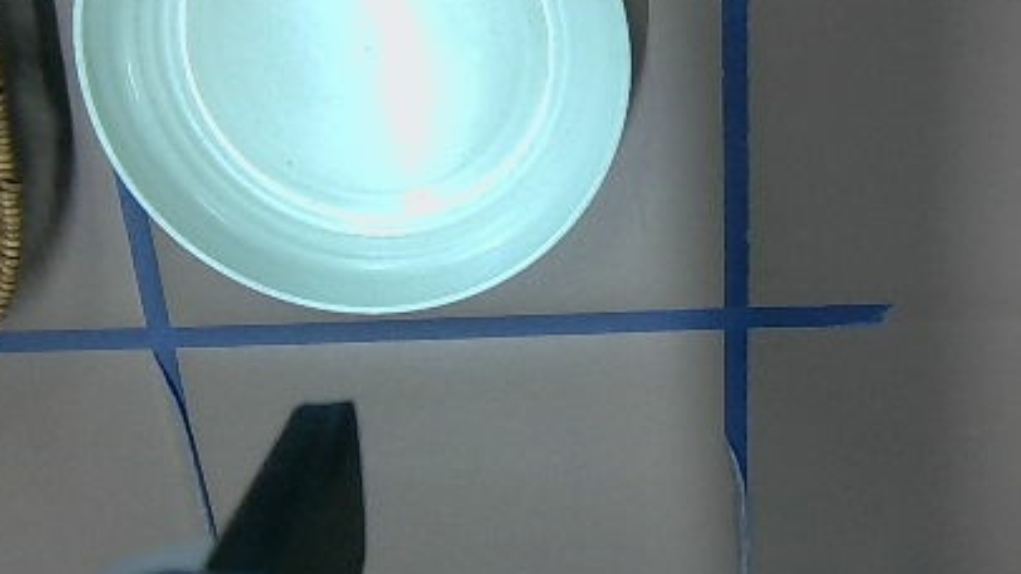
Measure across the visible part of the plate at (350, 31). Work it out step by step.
Real span ~ 19.6 cm
Edges: (76, 45), (627, 45)
Span in the image = 627 - 76 = 551 px
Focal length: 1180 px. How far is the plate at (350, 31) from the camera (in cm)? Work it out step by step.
Distance from the camera = focal length * real span / span in the image = 1180 * 19.6 / 551 = 42.0 cm
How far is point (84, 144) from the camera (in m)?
0.46
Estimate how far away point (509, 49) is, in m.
0.43
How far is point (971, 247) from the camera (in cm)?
47.0
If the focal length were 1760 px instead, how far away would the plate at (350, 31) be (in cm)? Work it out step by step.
Distance from the camera = focal length * real span / span in the image = 1760 * 19.6 / 551 = 62.6 cm
